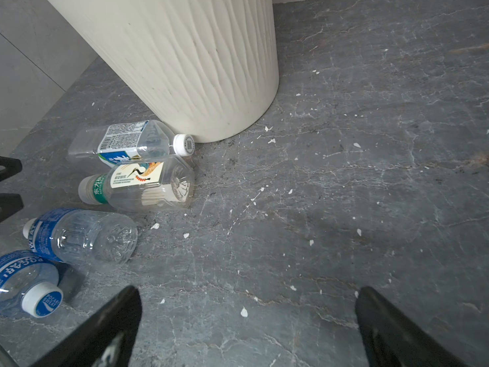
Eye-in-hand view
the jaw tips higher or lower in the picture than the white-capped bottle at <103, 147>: lower
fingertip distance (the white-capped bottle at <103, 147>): 31.4 centimetres
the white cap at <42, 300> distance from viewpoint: 25.1 centimetres
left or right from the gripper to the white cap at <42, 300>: left
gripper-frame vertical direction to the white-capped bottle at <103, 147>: down
